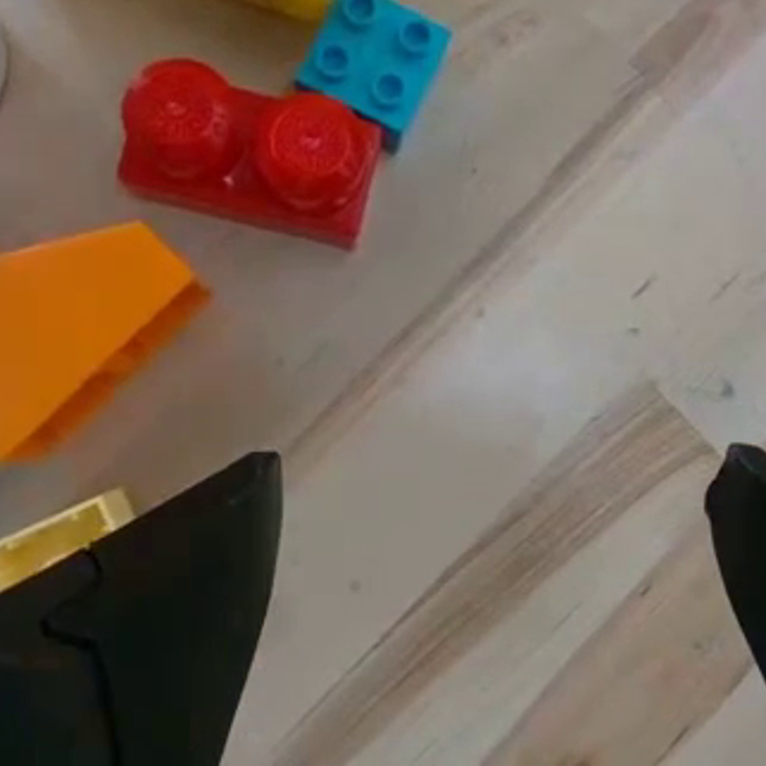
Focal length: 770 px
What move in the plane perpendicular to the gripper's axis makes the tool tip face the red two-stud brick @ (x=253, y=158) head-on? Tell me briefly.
Just 5.2 cm to the left and 3.4 cm up.
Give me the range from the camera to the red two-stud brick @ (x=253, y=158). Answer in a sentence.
It's about 18.6 cm away.
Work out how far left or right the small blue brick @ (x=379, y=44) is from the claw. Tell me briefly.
Best guess: 2.3 cm to the left.
